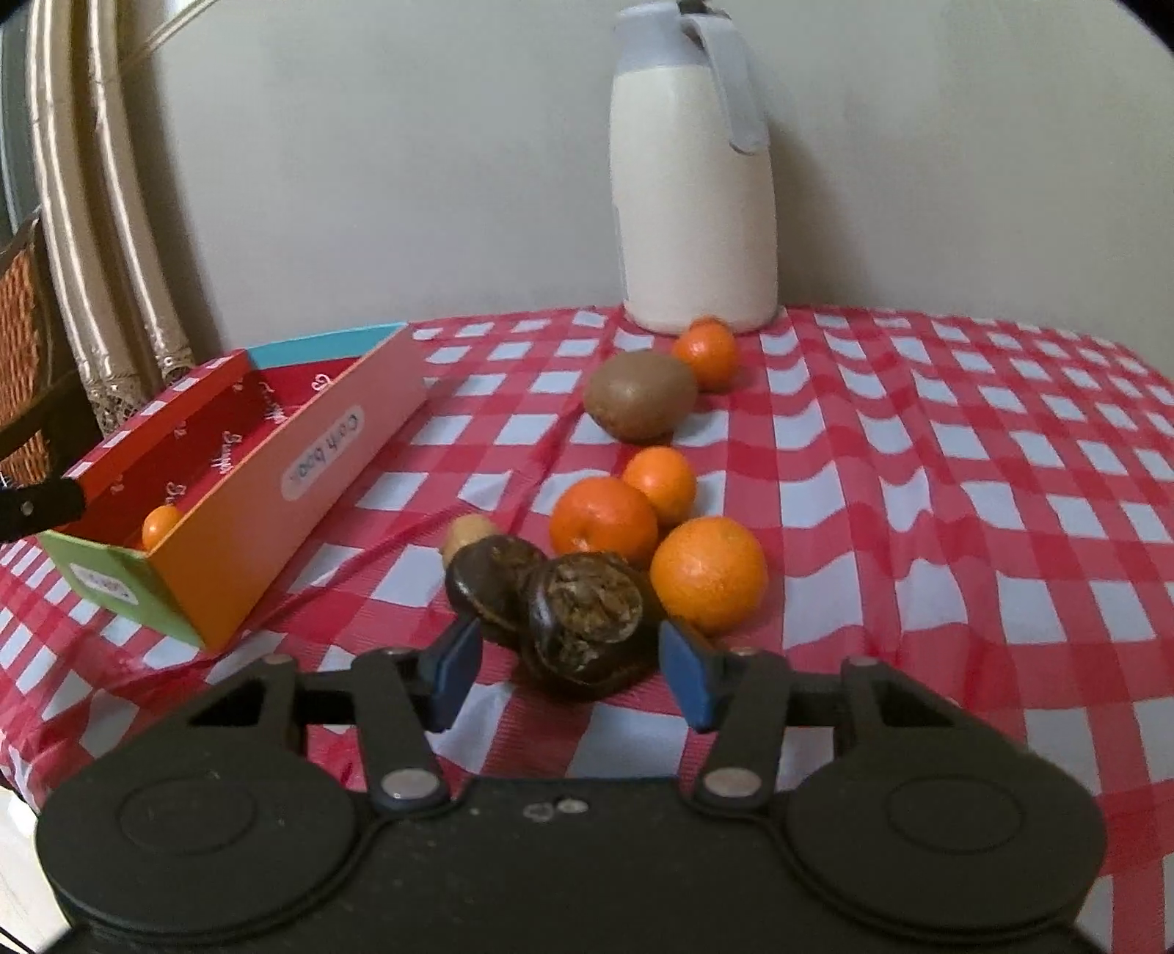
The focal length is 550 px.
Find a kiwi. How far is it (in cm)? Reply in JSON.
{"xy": [640, 395], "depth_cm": 26.7}
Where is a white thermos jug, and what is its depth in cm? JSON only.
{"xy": [694, 184], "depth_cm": 32.9}
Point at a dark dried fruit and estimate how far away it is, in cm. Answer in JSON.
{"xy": [588, 621], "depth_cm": 15.3}
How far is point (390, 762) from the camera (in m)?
0.060
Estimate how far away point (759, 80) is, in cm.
36.6
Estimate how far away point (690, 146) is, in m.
0.312
